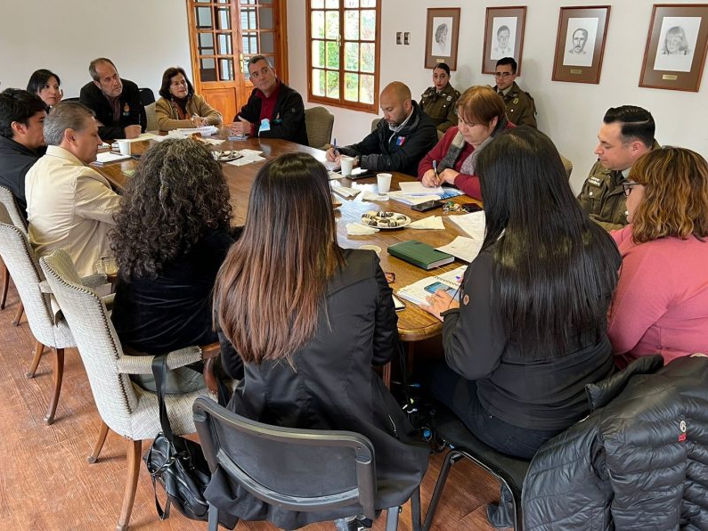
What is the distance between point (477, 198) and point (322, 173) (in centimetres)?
156

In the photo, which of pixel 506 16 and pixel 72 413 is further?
pixel 506 16

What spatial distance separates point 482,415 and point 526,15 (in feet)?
13.9

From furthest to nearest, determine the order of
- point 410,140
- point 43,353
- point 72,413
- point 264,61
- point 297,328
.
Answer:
1. point 264,61
2. point 410,140
3. point 43,353
4. point 72,413
5. point 297,328

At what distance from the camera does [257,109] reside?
4582 mm

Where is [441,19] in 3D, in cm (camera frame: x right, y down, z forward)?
(85, -240, 548)

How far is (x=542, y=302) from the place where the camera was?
1.27 metres

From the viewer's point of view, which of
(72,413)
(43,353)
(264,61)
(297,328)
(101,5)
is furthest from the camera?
(101,5)

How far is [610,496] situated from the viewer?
119 centimetres

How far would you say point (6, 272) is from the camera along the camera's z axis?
10.4 ft

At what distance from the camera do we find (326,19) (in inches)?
268

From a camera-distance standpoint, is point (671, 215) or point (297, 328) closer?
point (297, 328)

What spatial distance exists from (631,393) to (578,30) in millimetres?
4044

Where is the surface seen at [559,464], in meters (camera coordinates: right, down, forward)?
(0.44, 0.42, 1.20)

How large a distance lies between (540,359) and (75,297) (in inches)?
47.1

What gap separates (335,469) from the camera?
116cm

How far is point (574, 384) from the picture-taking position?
1389 mm

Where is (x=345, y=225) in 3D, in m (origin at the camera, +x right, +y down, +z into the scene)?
(-0.03, -0.16, 2.30)

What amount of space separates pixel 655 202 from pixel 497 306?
59 centimetres

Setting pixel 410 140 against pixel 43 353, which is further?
pixel 410 140

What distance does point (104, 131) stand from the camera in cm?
400

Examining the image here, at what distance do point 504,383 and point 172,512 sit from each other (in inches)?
47.1

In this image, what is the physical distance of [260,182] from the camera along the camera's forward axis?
3.99 ft
